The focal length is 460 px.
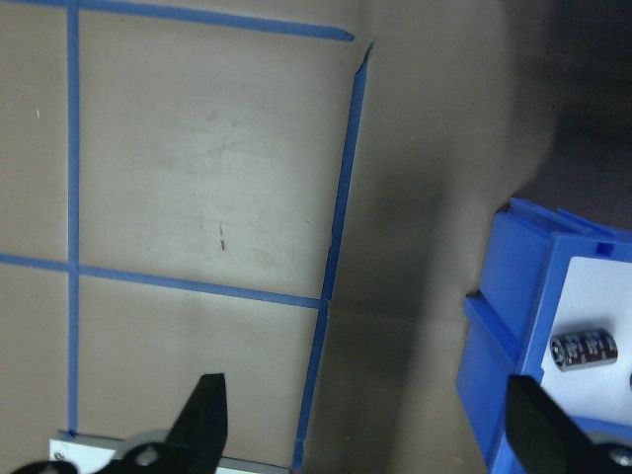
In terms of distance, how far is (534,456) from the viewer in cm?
11.8

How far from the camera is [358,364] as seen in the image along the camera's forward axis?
17.73 inches

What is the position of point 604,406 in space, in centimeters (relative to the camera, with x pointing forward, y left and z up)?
(42.4, -26.5, -15.8)

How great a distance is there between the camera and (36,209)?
0.42 m

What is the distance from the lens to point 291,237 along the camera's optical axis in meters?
0.42

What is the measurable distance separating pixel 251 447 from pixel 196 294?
0.18 m

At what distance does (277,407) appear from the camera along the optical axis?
0.47 m

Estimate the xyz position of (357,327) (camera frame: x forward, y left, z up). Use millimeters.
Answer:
(440, -36, -87)

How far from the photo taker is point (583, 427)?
0.42 metres

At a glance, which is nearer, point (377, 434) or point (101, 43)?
point (101, 43)

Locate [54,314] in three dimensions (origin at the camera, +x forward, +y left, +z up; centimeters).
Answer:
(45.2, 26.3, -7.6)

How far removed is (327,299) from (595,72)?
299 mm

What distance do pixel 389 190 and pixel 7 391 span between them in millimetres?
447

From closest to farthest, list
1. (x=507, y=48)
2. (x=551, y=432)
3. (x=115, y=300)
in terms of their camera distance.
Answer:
(x=551, y=432), (x=507, y=48), (x=115, y=300)

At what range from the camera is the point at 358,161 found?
400 millimetres

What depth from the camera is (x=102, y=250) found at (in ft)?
1.42

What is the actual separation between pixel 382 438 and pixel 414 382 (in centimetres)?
7.3

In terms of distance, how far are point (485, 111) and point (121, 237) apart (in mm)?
345

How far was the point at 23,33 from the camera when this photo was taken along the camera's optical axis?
0.39 metres

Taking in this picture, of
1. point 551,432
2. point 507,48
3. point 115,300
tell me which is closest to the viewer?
point 551,432

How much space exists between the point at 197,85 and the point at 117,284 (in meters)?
0.20

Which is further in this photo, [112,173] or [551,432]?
[112,173]
